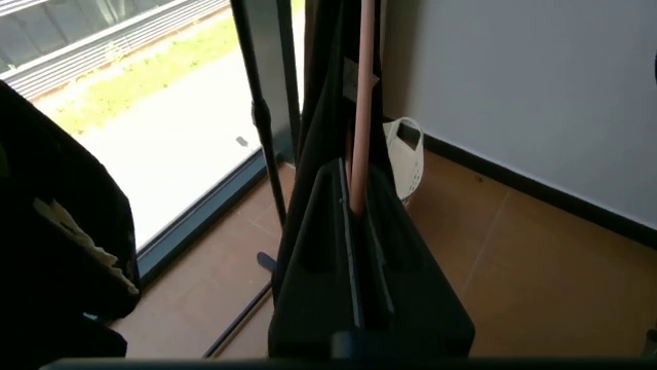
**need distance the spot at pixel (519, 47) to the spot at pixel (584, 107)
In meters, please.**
The segment joining the spot at pixel (519, 47) and the spot at pixel (584, 107) has a length of 0.307 meters.

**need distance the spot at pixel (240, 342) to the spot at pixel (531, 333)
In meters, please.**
The segment joining the spot at pixel (240, 342) and the spot at pixel (531, 333) has a length of 1.002 meters.

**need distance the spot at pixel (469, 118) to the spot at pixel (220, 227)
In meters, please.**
The segment joining the spot at pixel (469, 118) and the spot at pixel (220, 227) has a length of 1.200 meters.

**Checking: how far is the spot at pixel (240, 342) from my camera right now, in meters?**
The spot at pixel (240, 342) appears at a camera distance of 1.182 meters.

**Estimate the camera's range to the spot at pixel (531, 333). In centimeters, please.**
The spot at pixel (531, 333) has a depth from the camera of 112.4 centimeters.

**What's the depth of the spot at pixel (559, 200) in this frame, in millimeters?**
The spot at pixel (559, 200) has a depth from the camera of 1419 millimeters.

